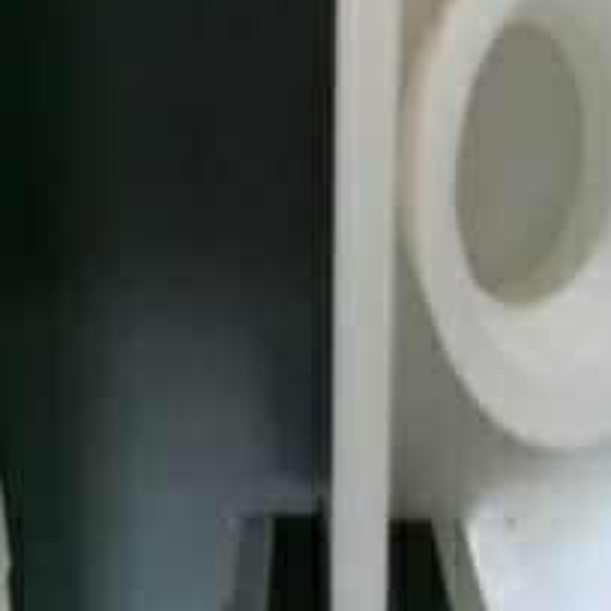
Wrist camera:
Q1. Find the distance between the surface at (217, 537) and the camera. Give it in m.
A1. 0.102 meters

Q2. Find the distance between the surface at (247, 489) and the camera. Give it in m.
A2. 0.100 meters

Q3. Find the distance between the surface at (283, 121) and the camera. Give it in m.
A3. 0.089 meters

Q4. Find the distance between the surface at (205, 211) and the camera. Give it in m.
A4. 0.093 meters

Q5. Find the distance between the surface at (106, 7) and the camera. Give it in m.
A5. 0.091 meters

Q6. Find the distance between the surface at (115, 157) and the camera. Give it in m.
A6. 0.094 meters

